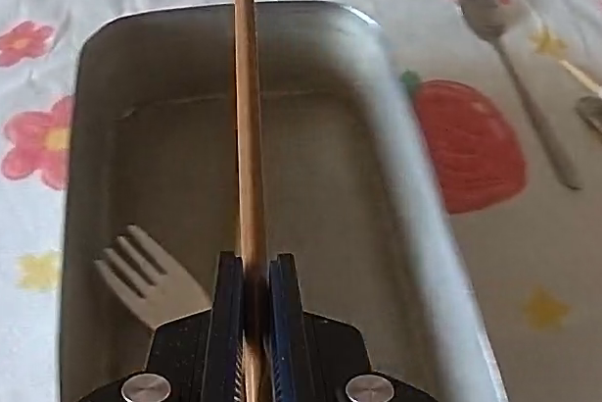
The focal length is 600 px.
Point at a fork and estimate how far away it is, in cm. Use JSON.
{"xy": [146, 276], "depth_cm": 20.5}
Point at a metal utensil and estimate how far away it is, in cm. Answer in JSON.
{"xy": [483, 15], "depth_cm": 32.7}
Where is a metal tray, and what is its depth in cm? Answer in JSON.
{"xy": [347, 169], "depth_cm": 25.6}
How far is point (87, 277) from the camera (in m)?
0.189
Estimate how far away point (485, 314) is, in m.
0.214
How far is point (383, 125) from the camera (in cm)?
24.0
